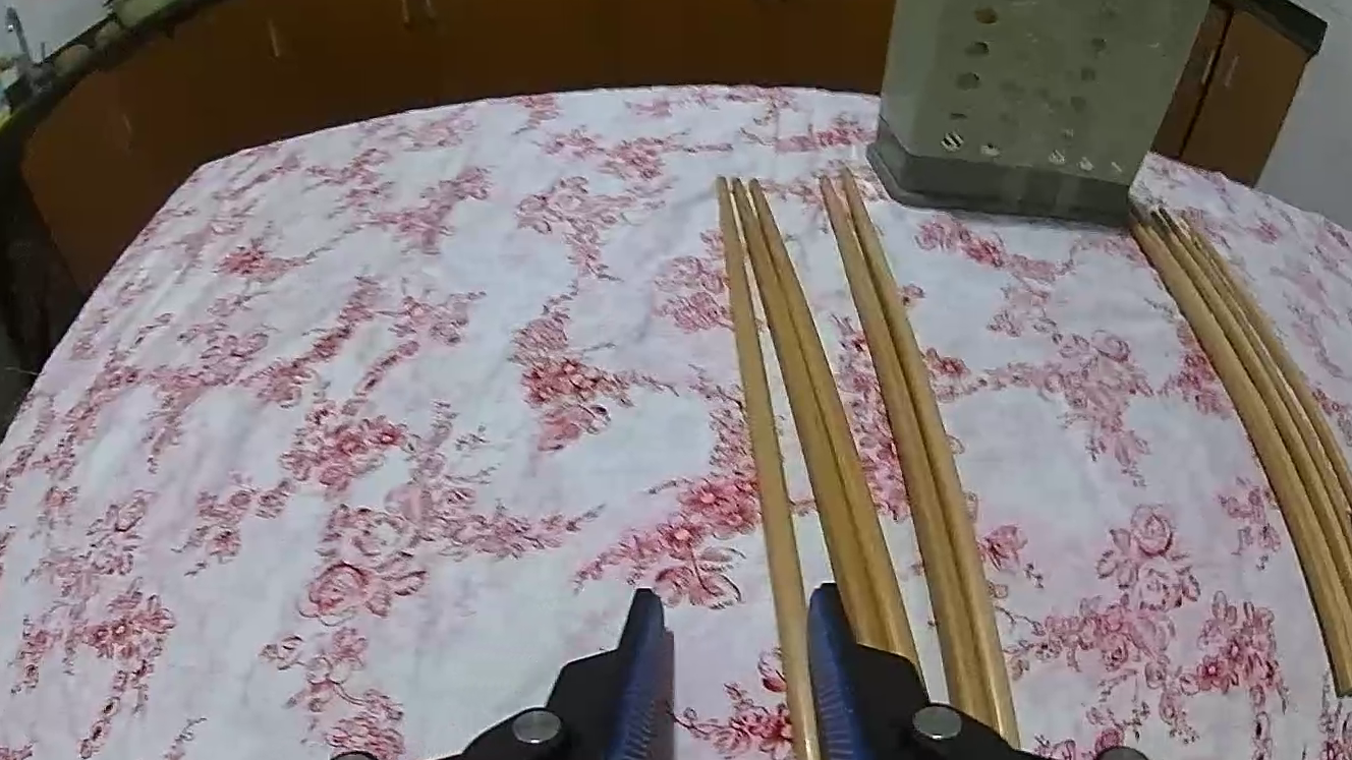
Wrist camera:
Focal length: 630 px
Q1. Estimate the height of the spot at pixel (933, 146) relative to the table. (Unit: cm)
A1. 2.9 centimeters

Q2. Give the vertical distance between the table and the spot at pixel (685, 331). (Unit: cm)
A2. 0.0 centimeters

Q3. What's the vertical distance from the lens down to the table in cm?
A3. 13.4 centimeters

